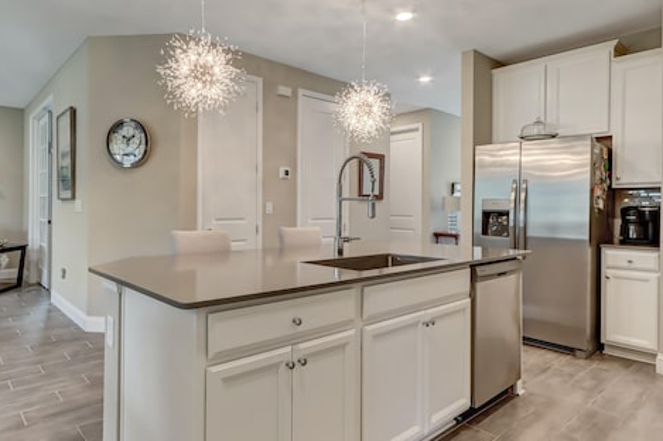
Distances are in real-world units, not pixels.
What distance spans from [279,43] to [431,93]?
113 inches

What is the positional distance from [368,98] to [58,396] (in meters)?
3.20

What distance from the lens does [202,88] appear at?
9.03ft

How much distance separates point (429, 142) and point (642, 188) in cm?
378

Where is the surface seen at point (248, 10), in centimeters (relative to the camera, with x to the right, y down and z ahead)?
(-68, -170, 331)

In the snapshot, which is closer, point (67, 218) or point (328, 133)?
point (67, 218)

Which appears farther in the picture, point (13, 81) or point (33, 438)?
point (13, 81)

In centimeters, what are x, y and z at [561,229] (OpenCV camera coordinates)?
(192, 7, 373)

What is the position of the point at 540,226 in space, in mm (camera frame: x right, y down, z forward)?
(1792, 46, 3835)

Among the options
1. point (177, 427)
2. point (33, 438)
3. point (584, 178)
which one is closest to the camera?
point (177, 427)

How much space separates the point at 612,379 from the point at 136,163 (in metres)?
4.14

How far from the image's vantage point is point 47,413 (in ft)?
7.74

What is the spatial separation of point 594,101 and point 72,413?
4.65 metres

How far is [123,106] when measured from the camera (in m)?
3.79

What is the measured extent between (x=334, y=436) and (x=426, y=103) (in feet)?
19.6

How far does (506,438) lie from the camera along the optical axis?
91.2 inches

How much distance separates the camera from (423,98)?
6.38m

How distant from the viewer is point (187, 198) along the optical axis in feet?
12.8

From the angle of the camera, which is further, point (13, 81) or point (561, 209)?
point (13, 81)

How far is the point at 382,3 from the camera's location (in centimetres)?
327

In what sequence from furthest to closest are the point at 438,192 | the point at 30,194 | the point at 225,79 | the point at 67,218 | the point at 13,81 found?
the point at 438,192 → the point at 30,194 → the point at 13,81 → the point at 67,218 → the point at 225,79

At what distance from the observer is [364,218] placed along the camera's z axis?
5.64 meters

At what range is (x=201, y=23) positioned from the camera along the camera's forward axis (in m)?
3.51
